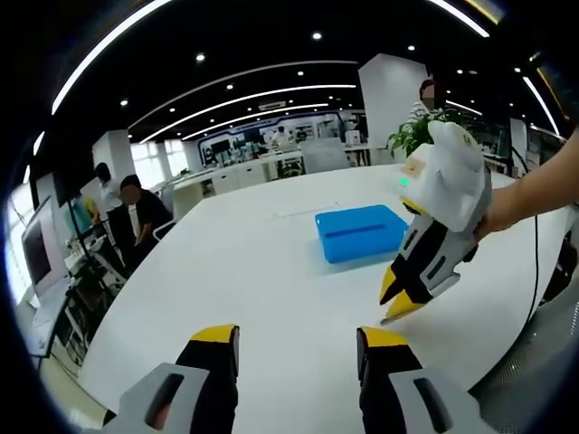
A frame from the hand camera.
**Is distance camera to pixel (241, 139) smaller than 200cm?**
No

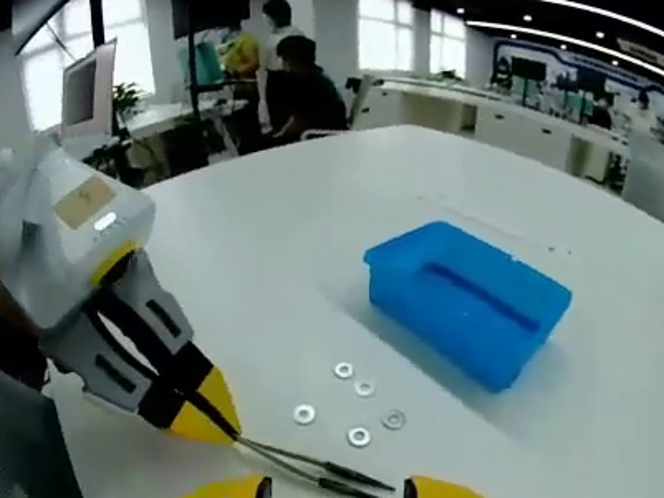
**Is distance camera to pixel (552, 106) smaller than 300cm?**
No

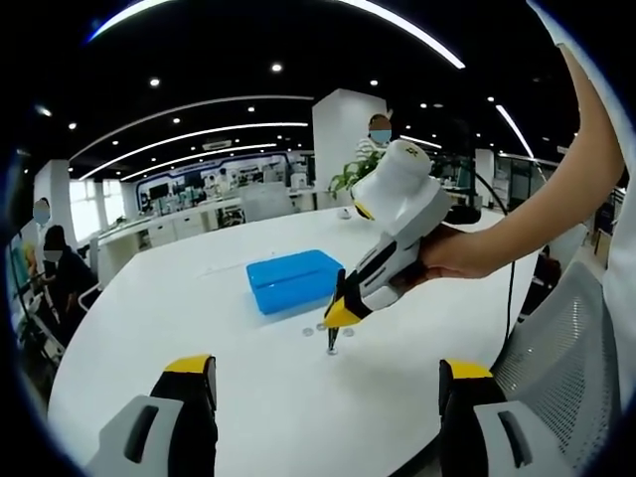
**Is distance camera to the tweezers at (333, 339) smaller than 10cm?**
No

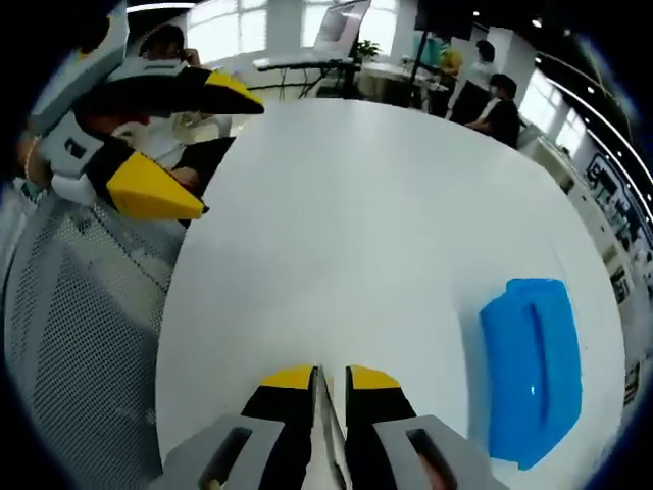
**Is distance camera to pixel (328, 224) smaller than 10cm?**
No

